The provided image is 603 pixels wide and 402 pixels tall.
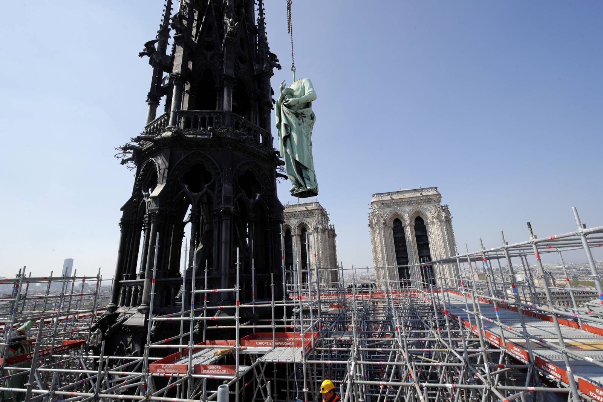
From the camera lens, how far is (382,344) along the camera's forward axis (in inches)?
505

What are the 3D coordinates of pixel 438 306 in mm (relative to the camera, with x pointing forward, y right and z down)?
(13305, 6517, 4993)

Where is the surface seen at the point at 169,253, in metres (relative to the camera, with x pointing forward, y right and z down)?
(11.72, -5.52, 2.19)

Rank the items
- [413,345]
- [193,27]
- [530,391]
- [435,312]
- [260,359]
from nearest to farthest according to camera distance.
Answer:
[530,391]
[260,359]
[435,312]
[413,345]
[193,27]

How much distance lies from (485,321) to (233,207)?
9.75 metres

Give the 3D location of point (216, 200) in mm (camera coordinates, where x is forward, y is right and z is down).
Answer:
(11438, -3460, -23)

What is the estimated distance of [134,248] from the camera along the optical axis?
12070 millimetres

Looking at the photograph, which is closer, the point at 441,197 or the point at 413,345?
the point at 413,345

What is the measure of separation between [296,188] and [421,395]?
6837 mm

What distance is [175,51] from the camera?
1375 centimetres

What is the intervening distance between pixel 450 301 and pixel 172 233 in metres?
15.9

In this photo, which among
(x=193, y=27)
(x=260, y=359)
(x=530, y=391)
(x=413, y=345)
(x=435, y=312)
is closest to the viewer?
(x=530, y=391)

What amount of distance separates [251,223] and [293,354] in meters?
6.70

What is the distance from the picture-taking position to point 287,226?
39406 millimetres

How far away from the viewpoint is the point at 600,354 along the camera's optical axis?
4629 mm

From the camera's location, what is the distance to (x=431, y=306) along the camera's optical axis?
14.5 metres

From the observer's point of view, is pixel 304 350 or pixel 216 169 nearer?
pixel 304 350

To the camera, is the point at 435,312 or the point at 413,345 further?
the point at 413,345

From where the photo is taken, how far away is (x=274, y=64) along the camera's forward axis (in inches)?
687

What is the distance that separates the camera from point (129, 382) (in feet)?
28.2

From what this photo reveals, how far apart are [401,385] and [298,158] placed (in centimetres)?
728

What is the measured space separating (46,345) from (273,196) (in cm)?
1170

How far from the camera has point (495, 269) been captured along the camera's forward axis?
1744 cm
